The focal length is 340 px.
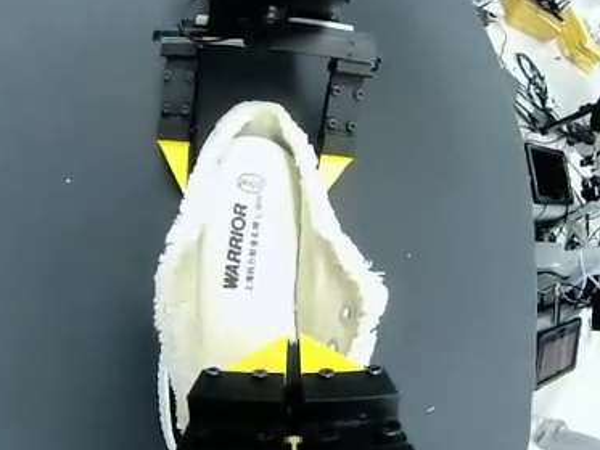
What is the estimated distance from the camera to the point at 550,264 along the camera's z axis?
908 millimetres

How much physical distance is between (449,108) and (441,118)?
0.018 m

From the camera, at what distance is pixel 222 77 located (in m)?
0.235

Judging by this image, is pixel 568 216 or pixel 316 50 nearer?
pixel 316 50

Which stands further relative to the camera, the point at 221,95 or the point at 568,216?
the point at 568,216

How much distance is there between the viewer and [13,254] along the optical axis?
180mm

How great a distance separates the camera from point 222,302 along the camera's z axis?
0.192 meters

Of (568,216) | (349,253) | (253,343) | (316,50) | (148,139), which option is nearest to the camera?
(349,253)

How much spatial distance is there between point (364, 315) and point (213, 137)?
0.125 meters

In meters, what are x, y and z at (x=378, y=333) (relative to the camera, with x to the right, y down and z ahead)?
(0.057, 0.079, 0.234)

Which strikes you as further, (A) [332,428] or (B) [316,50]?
(B) [316,50]

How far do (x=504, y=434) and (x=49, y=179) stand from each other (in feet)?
1.521

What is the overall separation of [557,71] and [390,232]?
2354 millimetres

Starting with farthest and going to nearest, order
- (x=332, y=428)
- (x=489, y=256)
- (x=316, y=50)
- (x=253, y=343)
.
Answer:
1. (x=489, y=256)
2. (x=253, y=343)
3. (x=316, y=50)
4. (x=332, y=428)

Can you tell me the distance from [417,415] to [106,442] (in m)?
0.238

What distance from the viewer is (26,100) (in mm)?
195

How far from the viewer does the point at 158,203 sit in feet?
0.697

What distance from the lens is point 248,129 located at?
199 mm

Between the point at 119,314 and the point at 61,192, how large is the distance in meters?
0.095

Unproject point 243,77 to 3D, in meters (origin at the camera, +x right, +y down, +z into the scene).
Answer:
(-0.043, -0.112, 0.239)

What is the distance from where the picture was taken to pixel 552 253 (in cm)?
92.8

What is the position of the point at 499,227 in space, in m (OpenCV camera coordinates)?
(0.185, 0.003, 0.278)

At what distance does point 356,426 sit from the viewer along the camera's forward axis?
71mm
